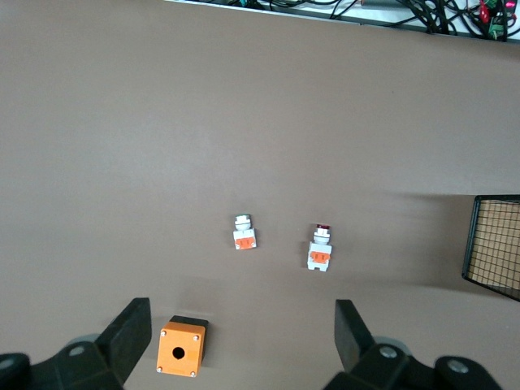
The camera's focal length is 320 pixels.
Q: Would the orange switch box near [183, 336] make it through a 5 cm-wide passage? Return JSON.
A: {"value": false}
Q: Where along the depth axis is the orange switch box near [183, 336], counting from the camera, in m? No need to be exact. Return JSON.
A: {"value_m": 0.54}
